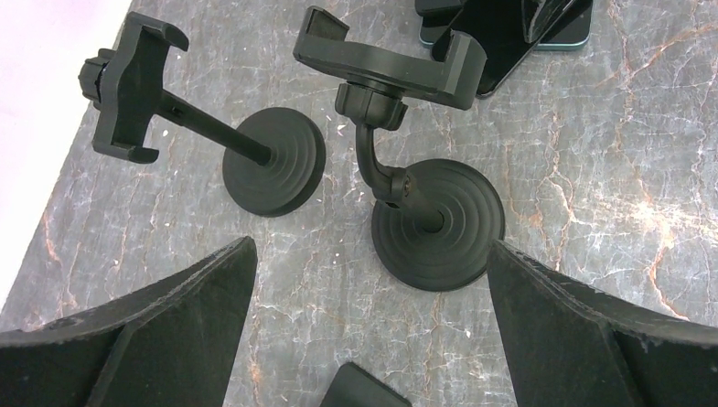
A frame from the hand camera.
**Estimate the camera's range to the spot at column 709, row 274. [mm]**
264 mm

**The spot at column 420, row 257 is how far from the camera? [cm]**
32.5 cm

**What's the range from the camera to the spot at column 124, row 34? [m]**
0.210 m

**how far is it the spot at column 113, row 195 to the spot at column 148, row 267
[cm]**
10.9 cm

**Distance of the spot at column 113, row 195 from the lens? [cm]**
48.2 cm

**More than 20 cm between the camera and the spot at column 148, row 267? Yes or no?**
Yes

